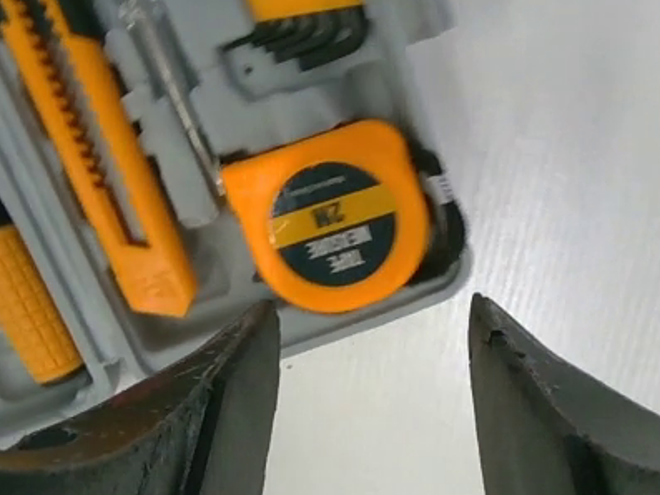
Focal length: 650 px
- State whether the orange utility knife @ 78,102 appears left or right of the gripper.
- Left, no doubt.
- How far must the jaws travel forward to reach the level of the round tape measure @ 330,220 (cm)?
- The round tape measure @ 330,220 is 5.2 cm ahead.
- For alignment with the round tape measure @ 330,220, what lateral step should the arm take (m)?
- That's 0.016 m to the left.
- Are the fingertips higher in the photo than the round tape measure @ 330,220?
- No.
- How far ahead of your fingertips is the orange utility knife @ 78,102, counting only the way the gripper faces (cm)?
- 7.7 cm more.
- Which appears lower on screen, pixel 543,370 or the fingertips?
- In the picture, pixel 543,370 appears lower than the fingertips.
